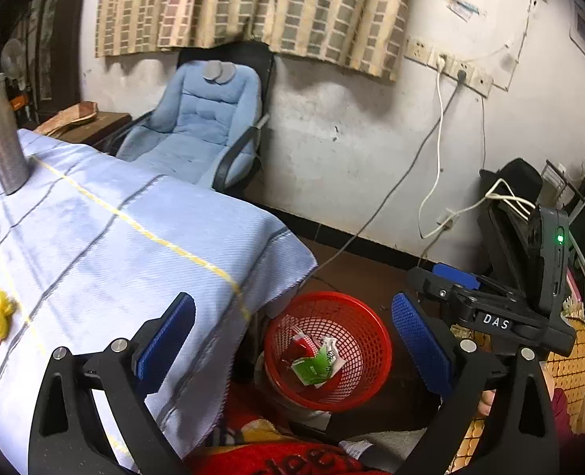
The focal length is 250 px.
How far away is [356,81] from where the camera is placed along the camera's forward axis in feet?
2.35

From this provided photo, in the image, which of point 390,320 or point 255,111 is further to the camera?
point 390,320

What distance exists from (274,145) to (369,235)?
624 millimetres

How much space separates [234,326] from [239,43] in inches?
37.25

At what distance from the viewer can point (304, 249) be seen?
0.28 metres

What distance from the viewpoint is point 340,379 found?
0.47m

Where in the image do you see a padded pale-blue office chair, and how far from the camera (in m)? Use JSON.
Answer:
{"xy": [206, 130], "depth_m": 0.860}

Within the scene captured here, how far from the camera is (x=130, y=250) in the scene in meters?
0.19

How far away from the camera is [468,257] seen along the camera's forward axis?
1.06m

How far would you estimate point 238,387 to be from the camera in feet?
1.28

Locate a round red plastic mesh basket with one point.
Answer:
(367, 362)

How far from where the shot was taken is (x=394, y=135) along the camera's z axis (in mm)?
807

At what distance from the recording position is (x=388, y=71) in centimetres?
55.8

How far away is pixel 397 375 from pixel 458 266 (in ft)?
2.22

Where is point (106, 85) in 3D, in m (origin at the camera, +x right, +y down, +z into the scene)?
(-1.152, -0.908, 0.945)

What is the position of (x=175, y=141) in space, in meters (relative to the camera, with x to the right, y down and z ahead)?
(-0.474, -0.384, 0.853)

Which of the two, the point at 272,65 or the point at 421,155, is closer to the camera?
the point at 272,65

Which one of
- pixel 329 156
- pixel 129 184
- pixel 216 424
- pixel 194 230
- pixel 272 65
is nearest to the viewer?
pixel 216 424

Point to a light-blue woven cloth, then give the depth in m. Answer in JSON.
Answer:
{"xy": [107, 249], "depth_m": 0.183}

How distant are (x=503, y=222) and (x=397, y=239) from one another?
57.4cm
